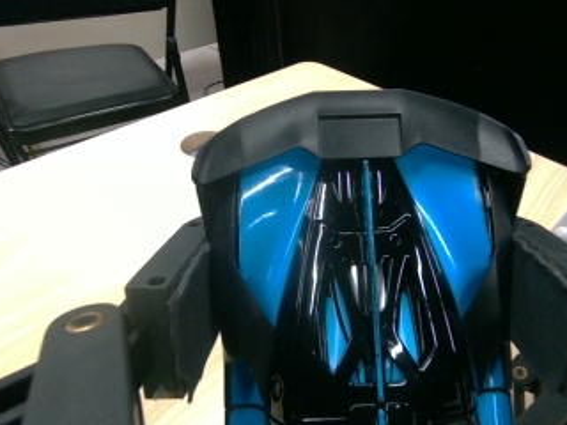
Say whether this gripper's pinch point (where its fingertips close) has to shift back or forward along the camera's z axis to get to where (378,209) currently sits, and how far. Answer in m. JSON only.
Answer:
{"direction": "back", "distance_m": 0.032}

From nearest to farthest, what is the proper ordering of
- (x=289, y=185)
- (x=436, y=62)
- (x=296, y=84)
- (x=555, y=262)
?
1. (x=555, y=262)
2. (x=289, y=185)
3. (x=296, y=84)
4. (x=436, y=62)

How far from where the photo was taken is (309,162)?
0.082 meters

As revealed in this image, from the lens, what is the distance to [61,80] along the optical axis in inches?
39.16

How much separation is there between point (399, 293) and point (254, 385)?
0.115 feet

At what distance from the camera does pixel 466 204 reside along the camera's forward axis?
78 mm

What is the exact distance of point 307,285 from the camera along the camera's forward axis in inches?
3.12

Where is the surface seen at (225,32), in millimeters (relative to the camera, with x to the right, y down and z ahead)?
(-200, -635, 1379)

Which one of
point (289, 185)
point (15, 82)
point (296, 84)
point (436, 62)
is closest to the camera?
point (289, 185)

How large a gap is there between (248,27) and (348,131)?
4.751ft

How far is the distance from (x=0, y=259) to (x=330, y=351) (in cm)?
29.9

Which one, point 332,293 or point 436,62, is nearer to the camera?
point 332,293

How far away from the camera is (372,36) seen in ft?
3.280

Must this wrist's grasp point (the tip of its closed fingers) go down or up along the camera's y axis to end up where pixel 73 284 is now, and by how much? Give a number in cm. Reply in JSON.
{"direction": "down", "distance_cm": 4.1}

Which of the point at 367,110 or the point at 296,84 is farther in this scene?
the point at 296,84

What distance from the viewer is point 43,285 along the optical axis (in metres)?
0.273

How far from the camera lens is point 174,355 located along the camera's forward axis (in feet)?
0.222

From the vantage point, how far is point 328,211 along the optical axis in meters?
0.081

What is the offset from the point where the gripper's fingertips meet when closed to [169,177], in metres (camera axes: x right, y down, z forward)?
(-0.123, -0.039, 0.250)

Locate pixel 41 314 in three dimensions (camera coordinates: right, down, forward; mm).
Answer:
(-152, 65, 258)

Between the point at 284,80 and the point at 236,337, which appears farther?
the point at 284,80

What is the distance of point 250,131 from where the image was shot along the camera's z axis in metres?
0.082

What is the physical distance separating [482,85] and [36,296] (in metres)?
0.866

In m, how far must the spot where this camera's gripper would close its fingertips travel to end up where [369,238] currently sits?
0.033

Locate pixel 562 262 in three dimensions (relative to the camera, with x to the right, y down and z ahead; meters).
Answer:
(0.048, 0.009, 0.061)

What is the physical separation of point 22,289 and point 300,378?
26.3 cm

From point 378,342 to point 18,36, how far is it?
162.7 cm
